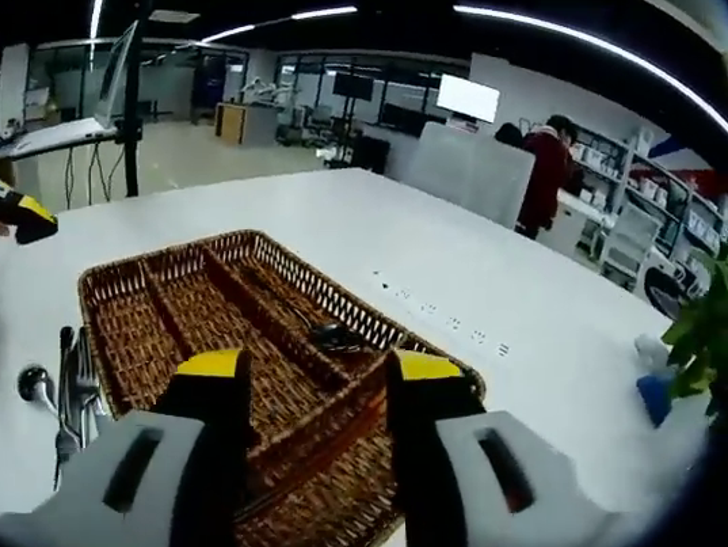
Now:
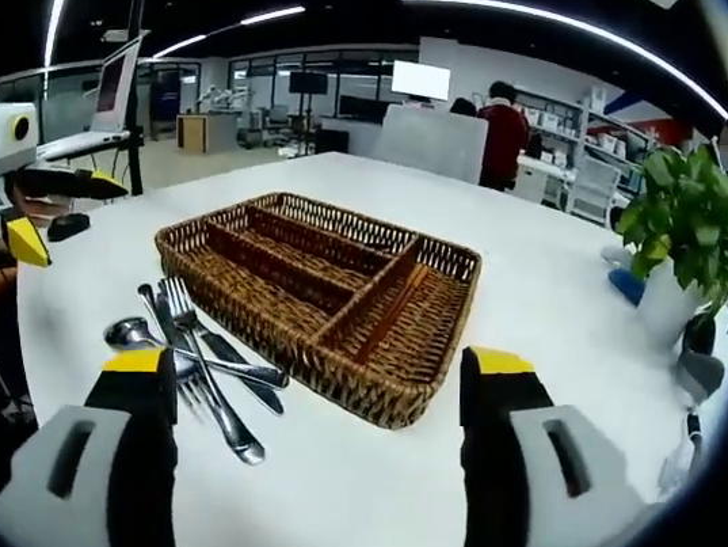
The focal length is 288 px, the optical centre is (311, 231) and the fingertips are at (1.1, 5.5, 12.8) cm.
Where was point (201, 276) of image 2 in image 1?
[103, 341]
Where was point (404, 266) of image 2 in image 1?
[374, 380]
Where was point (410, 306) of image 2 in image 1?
[359, 443]
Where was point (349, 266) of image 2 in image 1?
[299, 363]
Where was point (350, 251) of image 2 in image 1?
[304, 344]
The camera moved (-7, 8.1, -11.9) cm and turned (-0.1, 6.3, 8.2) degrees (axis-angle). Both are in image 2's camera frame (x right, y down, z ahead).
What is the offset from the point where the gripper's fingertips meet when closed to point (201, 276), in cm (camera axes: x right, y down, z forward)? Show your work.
In image 1: (103, 341)
Lens distortion: too large to triangulate
Depth by eye ≈ 26.8 cm
Right of the camera ≈ -10.9 cm
Down from the camera ≈ 4.4 cm
From the fingertips = (right, down, depth) - fingertips = (-10.9, 4.4, 26.8) - (1.1, 5.5, 12.8) = (-12.0, -1.1, 14.0) cm
Between the fingers? no
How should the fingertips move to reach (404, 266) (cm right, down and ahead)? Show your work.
In image 1: (374, 380)
Lens distortion: too large to triangulate
Depth by eye ≈ 35.3 cm
Right of the camera ≈ 11.9 cm
Down from the camera ≈ 4.5 cm
From the fingertips = (right, down, depth) - fingertips = (11.9, 4.5, 35.3) - (1.1, 5.5, 12.8) = (10.8, -1.0, 22.5) cm
Between the fingers? no
